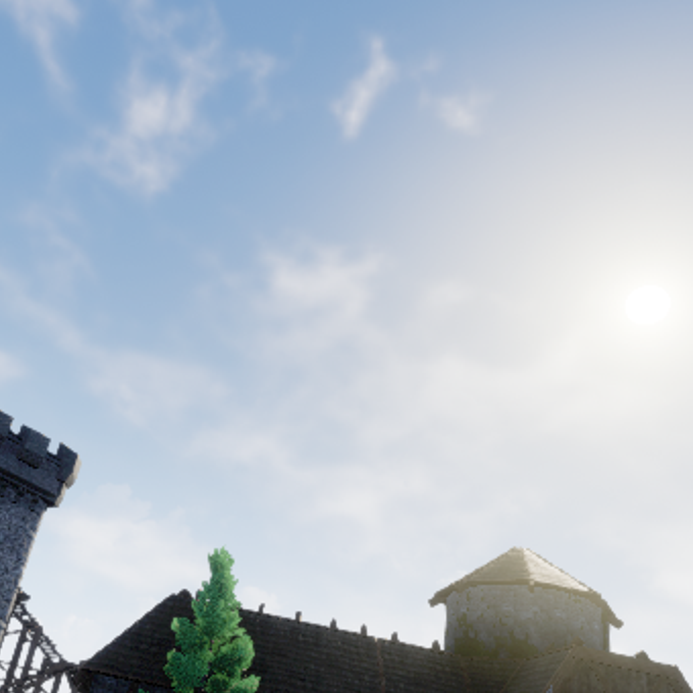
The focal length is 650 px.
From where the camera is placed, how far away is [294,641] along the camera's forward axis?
20906 mm

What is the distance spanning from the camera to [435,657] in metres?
22.2

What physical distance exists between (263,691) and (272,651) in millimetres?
1688

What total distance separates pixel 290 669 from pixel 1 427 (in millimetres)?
21122

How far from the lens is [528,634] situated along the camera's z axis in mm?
22559

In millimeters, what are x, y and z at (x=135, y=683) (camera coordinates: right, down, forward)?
(-6285, 10180, 17523)

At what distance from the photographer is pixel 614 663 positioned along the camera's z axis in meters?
19.2

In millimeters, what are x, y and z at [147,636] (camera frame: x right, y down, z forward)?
(-6392, 9450, 19169)

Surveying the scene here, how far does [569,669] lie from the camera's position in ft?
61.4

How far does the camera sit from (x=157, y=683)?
1762cm

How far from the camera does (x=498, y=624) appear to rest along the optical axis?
23.0 m

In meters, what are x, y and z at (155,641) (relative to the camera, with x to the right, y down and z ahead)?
(-6.10, 9.54, 19.10)

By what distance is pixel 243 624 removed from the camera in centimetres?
2086

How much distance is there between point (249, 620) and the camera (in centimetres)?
2113

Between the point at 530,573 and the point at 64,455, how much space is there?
83.3ft
